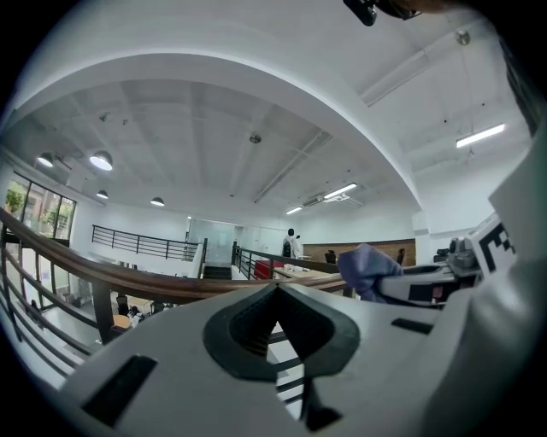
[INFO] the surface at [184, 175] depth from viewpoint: 457.0 cm
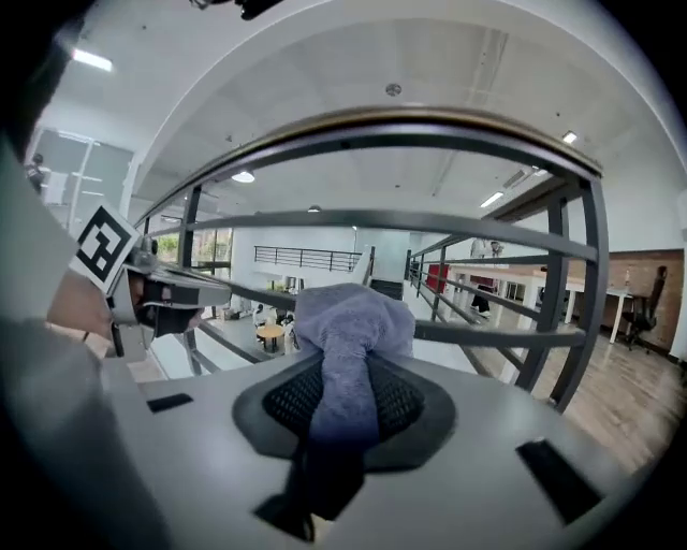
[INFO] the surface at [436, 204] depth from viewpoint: 553.8 cm
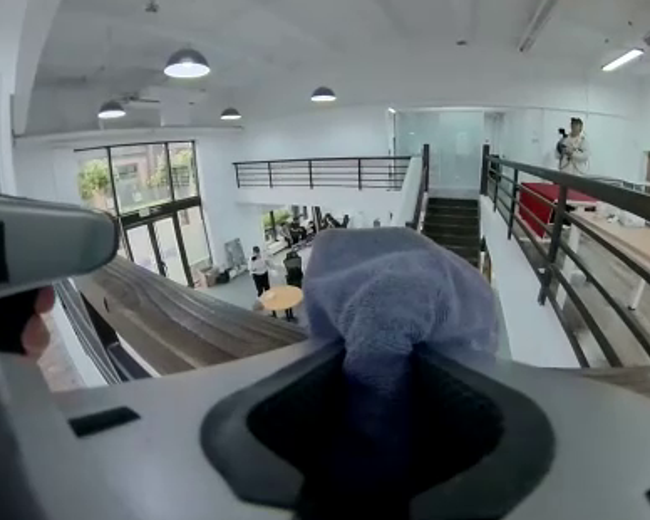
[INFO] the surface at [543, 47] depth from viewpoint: 285.2 cm
